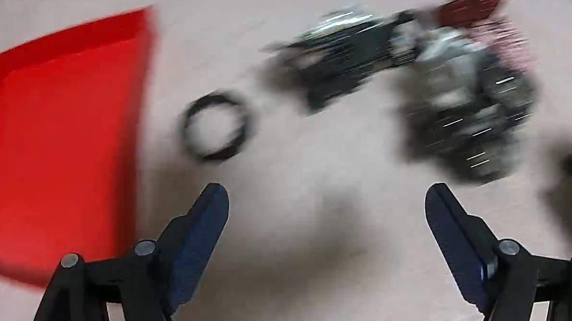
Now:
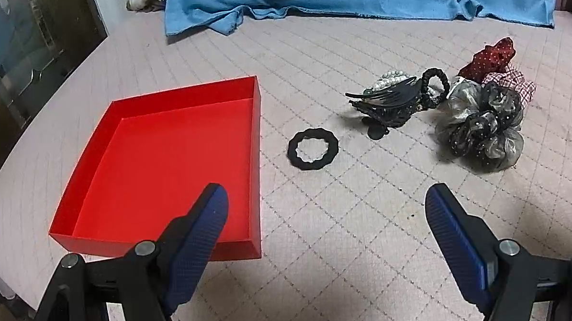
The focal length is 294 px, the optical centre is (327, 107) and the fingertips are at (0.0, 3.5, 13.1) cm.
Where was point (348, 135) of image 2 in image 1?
[270, 104]
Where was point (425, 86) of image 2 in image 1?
[390, 37]
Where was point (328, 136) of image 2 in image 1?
[240, 106]
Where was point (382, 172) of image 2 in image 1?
[317, 174]
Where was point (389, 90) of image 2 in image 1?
[337, 38]
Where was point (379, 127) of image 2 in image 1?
[317, 94]
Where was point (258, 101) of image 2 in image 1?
[147, 45]
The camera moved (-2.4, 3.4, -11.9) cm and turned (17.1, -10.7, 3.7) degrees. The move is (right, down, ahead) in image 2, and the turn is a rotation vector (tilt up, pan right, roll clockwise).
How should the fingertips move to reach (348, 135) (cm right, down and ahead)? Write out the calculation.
In image 1: (270, 104)
Lens distortion: small
Corrected for the turn = (270, 104) rotated by (-17.1, 10.7, -3.7) degrees = (328, 196)
Disparity in y = 196 - 135 = 61 px
Pixels from centre = 196 - 107 = 89 px
Depth = (focal length * move down - pixels from centre * move ahead) / disparity = (294 * 3.4 - 89 * (-11.9)) / 61 = (999.6 - (-1059.1)) / 61 = 2058.7 / 61 = 33.7 cm
Right of the camera = (x - centre x) * depth / focal length = (348 - 327) * 33.7 / 294 = 2.4 cm
Down from the camera = (y - centre y) * depth / focal length = (135 - 107) * 33.7 / 294 = 3.2 cm
Offset = (right, down, depth) - fingertips = (2.4, 3.2, 33.7) - (0.0, 3.5, 13.1) = (2.4, -0.3, 20.6) cm
Between the fingers? no
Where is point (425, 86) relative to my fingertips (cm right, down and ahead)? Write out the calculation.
In image 1: (390, 37)
Lens distortion: small
Corrected for the turn = (390, 37) rotated by (-17.1, 10.7, -3.7) degrees = (446, 119)
Disparity in y = 119 - 86 = 33 px
Pixels from centre = 119 - 107 = 12 px
Depth = (focal length * move down - pixels from centre * move ahead) / disparity = (294 * 3.4 - 12 * (-11.9)) / 33 = (999.6 - (-142.8)) / 33 = 1142.4 / 33 = 34.6 cm
Right of the camera: about 11.9 cm
Down from the camera: about -2.5 cm
Offset = (right, down, depth) - fingertips = (11.9, -2.5, 34.6) - (0.0, 3.5, 13.1) = (11.9, -6.0, 21.5) cm
Between the fingers? no
